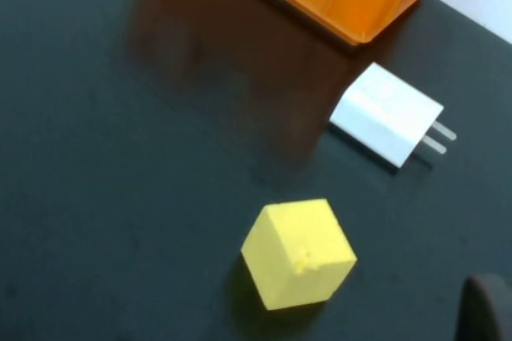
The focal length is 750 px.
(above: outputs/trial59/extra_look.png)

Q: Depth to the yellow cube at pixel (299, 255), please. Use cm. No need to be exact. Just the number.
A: 33
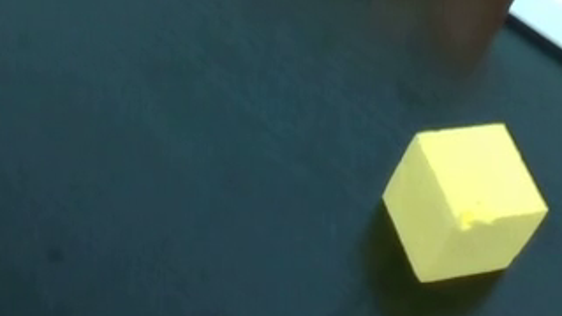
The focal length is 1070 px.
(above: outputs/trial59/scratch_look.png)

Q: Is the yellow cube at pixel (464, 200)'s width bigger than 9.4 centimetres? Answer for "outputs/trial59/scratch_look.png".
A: No
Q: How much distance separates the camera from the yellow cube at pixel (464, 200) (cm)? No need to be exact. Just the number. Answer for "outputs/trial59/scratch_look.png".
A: 33
